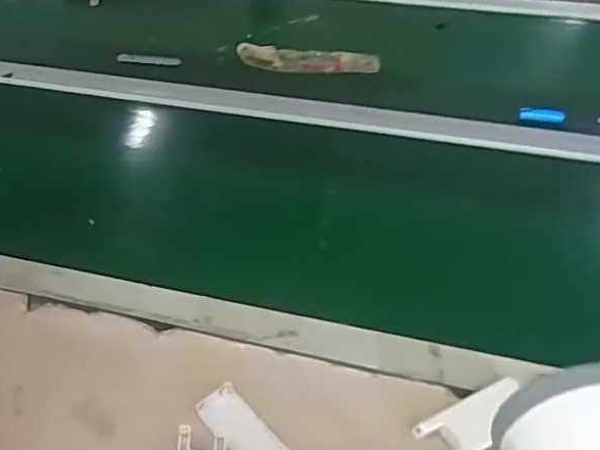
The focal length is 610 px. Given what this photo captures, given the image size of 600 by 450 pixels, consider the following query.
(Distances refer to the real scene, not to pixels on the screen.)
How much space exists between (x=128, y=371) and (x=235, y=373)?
0.318 ft

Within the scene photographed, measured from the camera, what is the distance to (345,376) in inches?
22.90

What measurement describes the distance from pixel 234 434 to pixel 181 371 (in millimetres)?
71

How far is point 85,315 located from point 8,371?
8.9 cm

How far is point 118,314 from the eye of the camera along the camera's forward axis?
57.3 centimetres

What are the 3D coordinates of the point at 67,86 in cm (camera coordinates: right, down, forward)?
(-33.3, -20.0, 81.9)

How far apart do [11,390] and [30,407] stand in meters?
0.02

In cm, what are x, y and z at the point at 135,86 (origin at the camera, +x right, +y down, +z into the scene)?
(-23.7, -19.9, 83.7)

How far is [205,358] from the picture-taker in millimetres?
557

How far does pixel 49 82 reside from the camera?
0.82m

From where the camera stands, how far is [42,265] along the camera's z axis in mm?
602

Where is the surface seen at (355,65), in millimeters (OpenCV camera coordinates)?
(69, -230, 925)

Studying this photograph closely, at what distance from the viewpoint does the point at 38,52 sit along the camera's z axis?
0.91 metres

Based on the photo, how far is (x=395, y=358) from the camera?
0.60 metres

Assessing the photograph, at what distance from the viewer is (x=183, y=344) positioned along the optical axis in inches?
22.18

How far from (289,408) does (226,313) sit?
0.11m

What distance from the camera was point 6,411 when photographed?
19.23 inches
